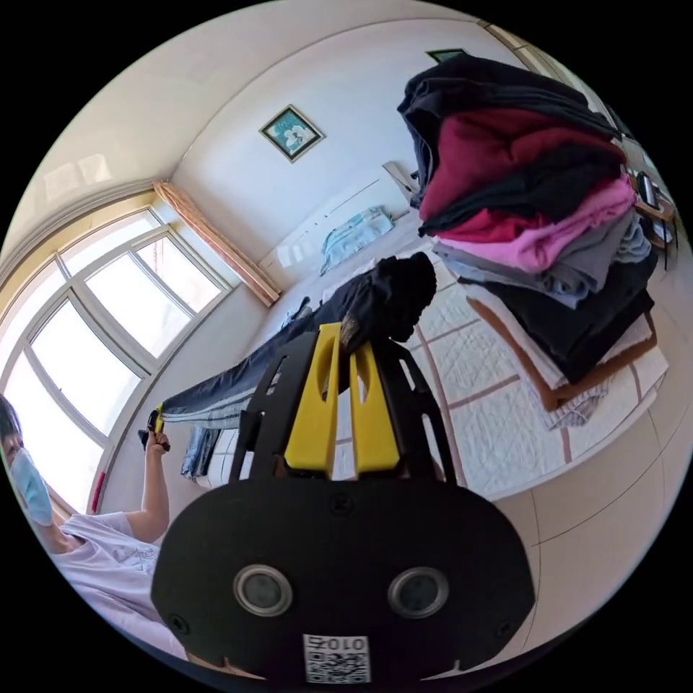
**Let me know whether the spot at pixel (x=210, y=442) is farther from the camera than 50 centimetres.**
yep

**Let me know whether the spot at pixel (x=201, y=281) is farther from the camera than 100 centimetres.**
yep

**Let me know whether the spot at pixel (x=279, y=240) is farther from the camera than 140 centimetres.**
yep

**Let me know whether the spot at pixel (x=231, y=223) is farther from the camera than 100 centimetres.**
yep

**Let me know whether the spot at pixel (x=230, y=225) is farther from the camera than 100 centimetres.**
yep

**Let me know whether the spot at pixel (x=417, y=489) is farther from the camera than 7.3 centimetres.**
nope

